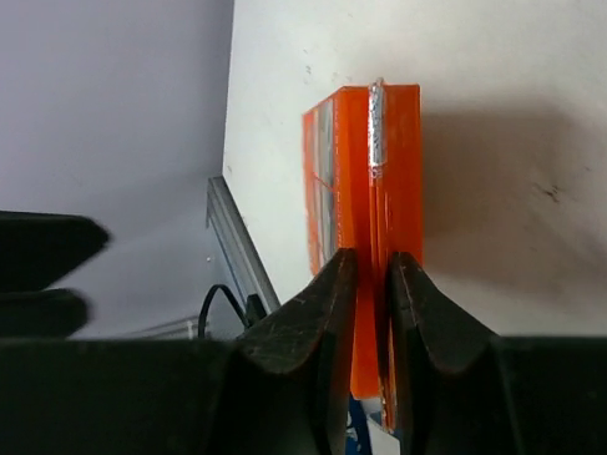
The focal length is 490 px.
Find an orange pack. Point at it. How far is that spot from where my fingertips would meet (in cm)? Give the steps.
Where the fingertips would meet: pixel (365, 252), depth: about 14.9 cm
Orange pack: pixel (362, 138), depth: about 14.0 cm
Forward = object depth - fingertip depth = 14.0 - 14.9 = -0.9 cm
Right of the fingertips: about -0.1 cm
Down from the fingertips: about -3.3 cm
Total distance = sqrt(forward^2 + right^2 + down^2) = sqrt((-0.9)^2 + (-0.1)^2 + (-3.3)^2) = 3.4 cm
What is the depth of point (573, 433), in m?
0.030
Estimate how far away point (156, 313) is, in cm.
76.6
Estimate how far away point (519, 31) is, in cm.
18.0
